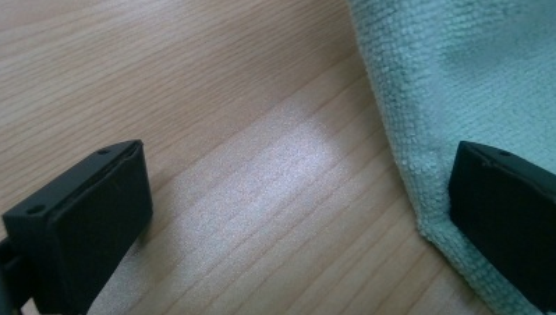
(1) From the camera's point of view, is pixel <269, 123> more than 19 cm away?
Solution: No
